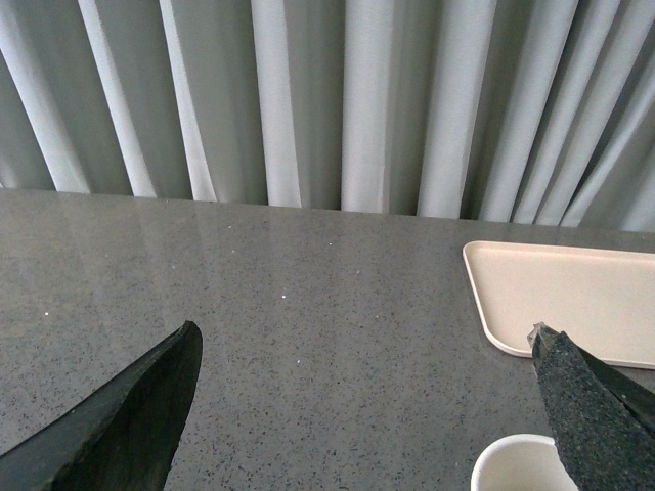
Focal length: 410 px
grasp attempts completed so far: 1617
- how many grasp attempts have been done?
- 1617 grasp attempts
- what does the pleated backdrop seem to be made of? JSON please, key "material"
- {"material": "fabric"}
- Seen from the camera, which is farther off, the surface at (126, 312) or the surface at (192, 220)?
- The surface at (192, 220), I'd say.
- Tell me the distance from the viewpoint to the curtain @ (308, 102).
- It's about 60.9 cm away.
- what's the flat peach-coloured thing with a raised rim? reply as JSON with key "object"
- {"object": "tray"}
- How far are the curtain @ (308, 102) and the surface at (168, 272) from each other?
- They're about 31.7 cm apart.
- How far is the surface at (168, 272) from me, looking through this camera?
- The surface at (168, 272) sits about 53.8 cm away.
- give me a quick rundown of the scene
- A dark grey speckled tabletop sits in front of a pleated grey curtain. A shallow pale peach tray is on the right, with a white rounded item, possibly a cup or bowl, partly visible at the bottom edge. Two dark gripper fingers come in from the lower left and right, and the middle of the table is clear.
